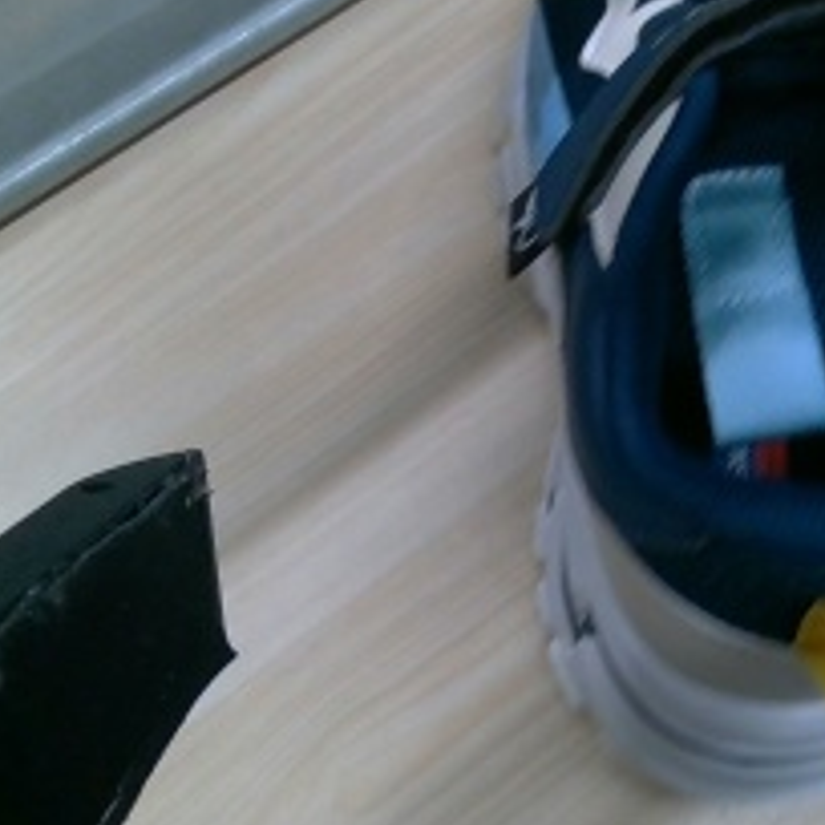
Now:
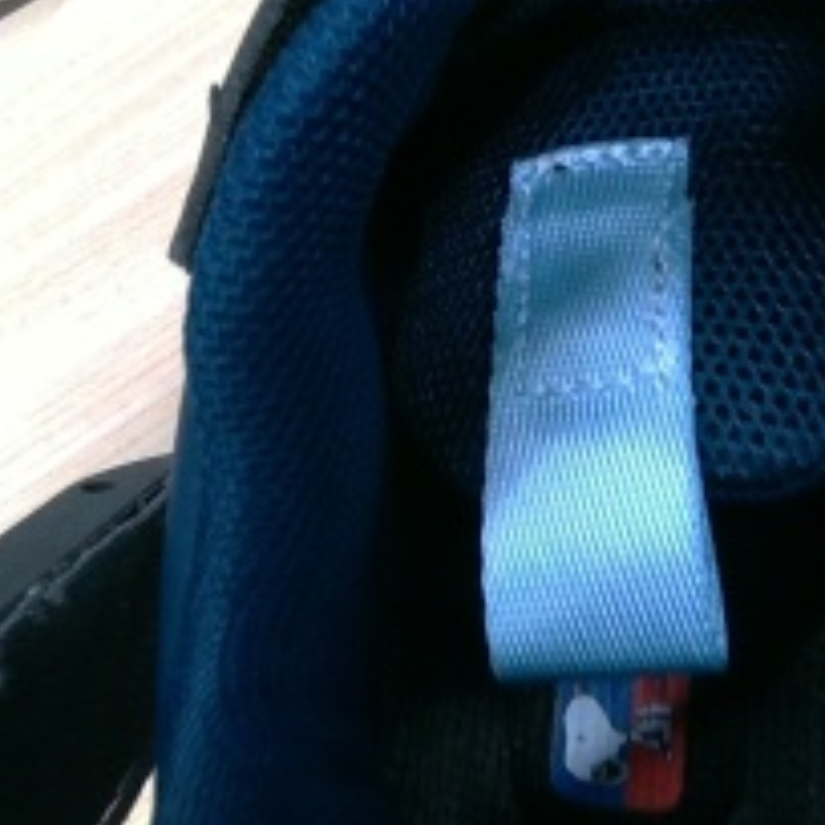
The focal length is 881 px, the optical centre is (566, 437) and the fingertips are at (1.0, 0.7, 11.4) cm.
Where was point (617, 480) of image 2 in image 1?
[774, 342]
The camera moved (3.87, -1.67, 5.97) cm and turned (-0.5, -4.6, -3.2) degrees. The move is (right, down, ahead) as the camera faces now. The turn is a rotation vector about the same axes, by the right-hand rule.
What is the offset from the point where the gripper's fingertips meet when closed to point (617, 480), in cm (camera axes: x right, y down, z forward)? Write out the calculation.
In image 1: (774, 342)
Lens distortion: small
With the camera's turn undone = (774, 342) rotated by (0.5, 4.6, 3.2) degrees = (856, 346)
Parallax in x = 856 − 617 = 239 px
Pixels from centre = 856 − 566 = 290 px
Depth = (focal length × move right − pixels from centre × move ahead) ÷ parallax = (881 × 3.87 − 290 × 5.97) ÷ 239 = (3409.47 − 1731.3) ÷ 239 = 1678.17 ÷ 239 = 7.0 cm
Right of the camera = (x − centre x) × depth ÷ focal length = (617 − 566) × 7.0 ÷ 881 = 0.4 cm
Down from the camera = (y − centre y) × depth ÷ focal length = (480 − 437) × 7.0 ÷ 881 = 0.3 cm
Offset = (right, down, depth) − fingertips = (0.4, 0.3, 7.0) − (1.0, 0.7, 11.4) = (-0.6, -0.4, -4.4) cm
Would the fingertips close on that exact spot? maybe
